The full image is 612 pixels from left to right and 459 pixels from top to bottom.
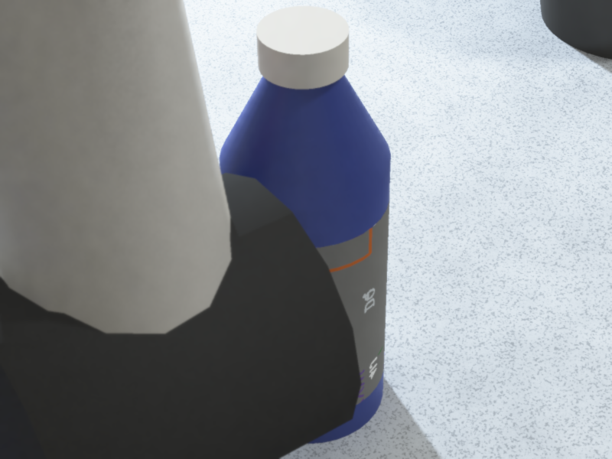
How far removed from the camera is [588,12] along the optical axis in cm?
70.0

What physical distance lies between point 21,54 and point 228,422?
0.085 m

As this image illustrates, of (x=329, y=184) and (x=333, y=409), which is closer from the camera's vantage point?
(x=333, y=409)

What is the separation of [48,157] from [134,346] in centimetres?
4.2

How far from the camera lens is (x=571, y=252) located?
1.948 feet

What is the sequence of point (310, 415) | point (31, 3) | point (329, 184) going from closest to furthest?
point (31, 3)
point (310, 415)
point (329, 184)

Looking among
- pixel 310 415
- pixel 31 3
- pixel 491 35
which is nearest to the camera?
pixel 31 3

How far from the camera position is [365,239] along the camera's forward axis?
45.4cm

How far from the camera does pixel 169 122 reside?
248mm

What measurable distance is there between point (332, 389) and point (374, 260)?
0.188m

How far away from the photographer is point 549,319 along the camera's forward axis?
56.1cm

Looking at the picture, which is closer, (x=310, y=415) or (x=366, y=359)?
(x=310, y=415)

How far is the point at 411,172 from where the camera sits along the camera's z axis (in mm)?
641

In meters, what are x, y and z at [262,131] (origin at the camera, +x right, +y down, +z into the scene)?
(-0.014, -0.032, 0.435)

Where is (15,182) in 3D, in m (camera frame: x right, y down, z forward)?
(-0.054, -0.009, 0.245)

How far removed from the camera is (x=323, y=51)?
416 millimetres

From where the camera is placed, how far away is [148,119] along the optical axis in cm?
24.4

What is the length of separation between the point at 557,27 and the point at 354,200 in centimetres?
33.0

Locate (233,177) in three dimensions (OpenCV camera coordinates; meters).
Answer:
(-0.016, -0.012, 0.296)

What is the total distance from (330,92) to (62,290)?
0.629 ft

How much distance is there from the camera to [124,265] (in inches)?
9.93

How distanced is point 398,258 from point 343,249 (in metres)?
0.145

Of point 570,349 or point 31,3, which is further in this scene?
point 570,349
